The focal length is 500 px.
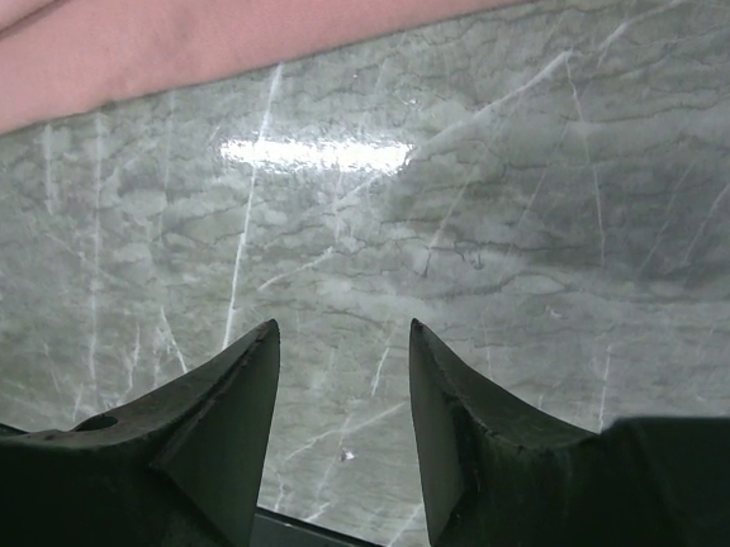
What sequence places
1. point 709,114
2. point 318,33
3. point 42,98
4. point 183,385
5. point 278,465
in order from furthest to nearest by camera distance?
1. point 278,465
2. point 42,98
3. point 318,33
4. point 709,114
5. point 183,385

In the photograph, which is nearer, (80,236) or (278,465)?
(80,236)

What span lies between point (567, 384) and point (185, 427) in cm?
16.0

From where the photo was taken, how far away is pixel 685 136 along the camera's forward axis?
13.9cm

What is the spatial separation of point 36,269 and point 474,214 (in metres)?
0.245

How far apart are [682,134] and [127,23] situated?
7.28 inches

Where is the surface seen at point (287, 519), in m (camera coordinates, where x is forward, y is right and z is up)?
(0.312, -0.049, -0.155)

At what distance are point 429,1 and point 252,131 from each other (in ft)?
0.256

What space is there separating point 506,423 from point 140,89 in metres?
0.179

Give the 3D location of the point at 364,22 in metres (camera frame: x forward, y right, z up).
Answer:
(0.152, 0.000, 0.077)

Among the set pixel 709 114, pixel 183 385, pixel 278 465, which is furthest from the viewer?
pixel 278 465

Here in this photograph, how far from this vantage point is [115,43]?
18.0cm

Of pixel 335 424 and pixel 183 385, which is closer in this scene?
pixel 183 385

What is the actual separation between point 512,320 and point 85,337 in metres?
0.245

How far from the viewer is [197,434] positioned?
0.077 m

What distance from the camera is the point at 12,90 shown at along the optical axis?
20.8 centimetres

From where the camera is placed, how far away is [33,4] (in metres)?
0.185

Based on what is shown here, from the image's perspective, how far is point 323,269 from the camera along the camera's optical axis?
0.206m

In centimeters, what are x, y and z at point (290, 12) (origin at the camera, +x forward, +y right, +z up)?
(15.7, -2.4, 8.3)

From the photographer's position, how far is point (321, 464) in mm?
272

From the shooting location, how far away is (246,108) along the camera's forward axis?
7.15 inches

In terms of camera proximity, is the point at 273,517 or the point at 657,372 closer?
the point at 657,372

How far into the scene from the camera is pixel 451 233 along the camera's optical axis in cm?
17.8
